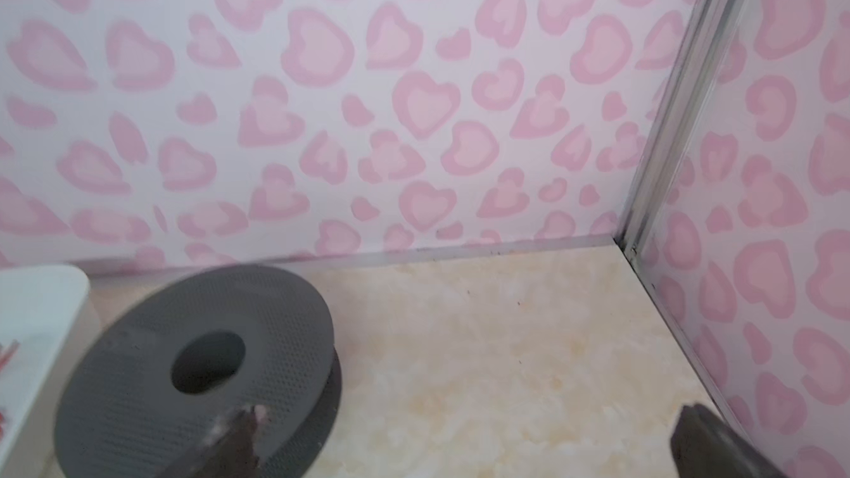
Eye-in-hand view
(1) How far off are the gripper fingertips from the dark grey perforated round spool near (128, 422)?
Solution: 35 centimeters.
